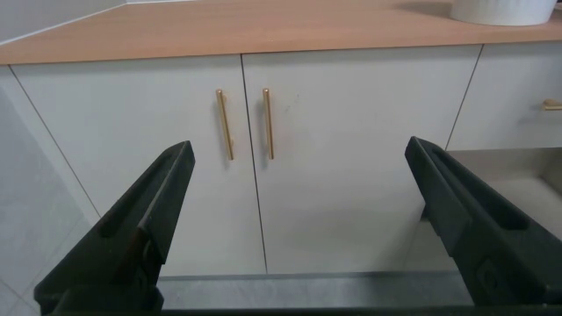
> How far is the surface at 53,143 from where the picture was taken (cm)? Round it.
57 centimetres.
